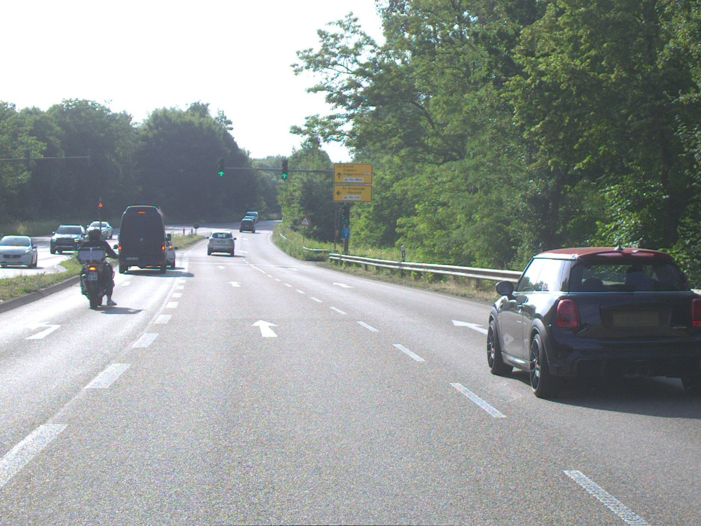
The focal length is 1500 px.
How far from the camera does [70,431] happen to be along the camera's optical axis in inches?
467

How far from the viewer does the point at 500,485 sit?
9.39 metres

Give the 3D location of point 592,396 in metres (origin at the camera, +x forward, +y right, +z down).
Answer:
(13.29, 2.14, 1.17)

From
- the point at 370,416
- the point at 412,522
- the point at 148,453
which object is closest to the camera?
the point at 412,522

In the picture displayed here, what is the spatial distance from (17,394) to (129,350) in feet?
18.5

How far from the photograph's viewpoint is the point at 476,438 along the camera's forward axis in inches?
458

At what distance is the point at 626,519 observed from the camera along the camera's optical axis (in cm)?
836

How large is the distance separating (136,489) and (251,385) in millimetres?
6473

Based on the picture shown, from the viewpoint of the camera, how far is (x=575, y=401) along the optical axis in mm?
13340

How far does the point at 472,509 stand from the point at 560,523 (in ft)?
1.87

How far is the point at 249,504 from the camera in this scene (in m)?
8.72

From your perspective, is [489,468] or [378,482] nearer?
[378,482]

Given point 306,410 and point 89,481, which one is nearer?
point 89,481

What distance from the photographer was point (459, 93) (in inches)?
2538

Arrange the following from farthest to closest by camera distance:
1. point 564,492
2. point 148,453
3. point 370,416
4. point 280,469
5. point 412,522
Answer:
point 370,416 > point 148,453 > point 280,469 > point 564,492 > point 412,522

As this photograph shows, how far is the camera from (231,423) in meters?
12.4

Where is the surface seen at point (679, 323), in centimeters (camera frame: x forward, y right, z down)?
(1320, 288, 52)

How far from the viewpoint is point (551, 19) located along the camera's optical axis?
4237cm

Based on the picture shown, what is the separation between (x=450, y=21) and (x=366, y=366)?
161ft

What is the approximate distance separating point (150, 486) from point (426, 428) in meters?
3.62

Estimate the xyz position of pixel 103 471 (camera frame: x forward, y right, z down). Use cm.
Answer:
(984, -163, 136)

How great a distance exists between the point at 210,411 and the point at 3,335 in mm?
11522
